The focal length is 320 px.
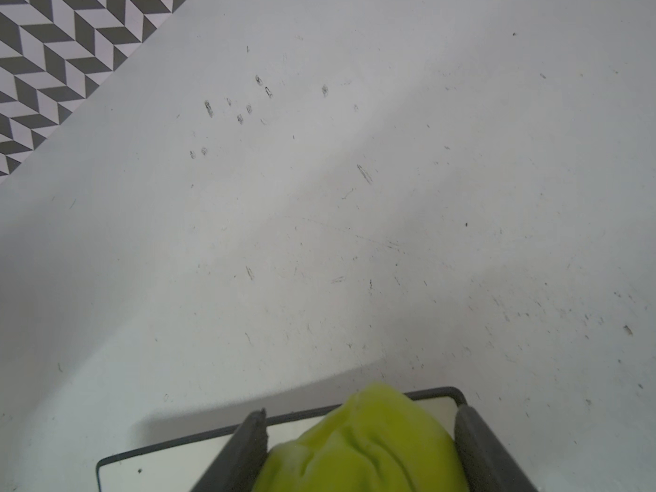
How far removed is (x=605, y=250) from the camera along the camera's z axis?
13.4 centimetres

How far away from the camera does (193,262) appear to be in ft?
0.75

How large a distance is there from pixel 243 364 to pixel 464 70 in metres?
0.21

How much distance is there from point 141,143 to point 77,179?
0.302 feet

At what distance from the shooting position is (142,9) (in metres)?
0.35

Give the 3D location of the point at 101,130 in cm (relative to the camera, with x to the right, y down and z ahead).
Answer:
(-24.5, -11.8, 34.0)

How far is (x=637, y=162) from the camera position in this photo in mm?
138

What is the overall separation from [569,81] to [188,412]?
10.71 inches

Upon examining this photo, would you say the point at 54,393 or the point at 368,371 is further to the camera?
the point at 54,393

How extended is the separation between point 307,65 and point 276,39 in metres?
0.05

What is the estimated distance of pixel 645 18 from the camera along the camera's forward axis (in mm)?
151

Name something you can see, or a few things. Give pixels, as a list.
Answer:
- green fruit [357, 464]

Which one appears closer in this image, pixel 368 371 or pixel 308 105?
pixel 368 371

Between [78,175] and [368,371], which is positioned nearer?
[368,371]

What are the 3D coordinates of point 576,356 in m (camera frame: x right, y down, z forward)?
(0.101, 0.042, 0.128)

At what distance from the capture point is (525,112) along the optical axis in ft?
0.53

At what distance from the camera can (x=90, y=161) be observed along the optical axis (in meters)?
0.33

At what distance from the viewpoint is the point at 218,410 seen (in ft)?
0.61
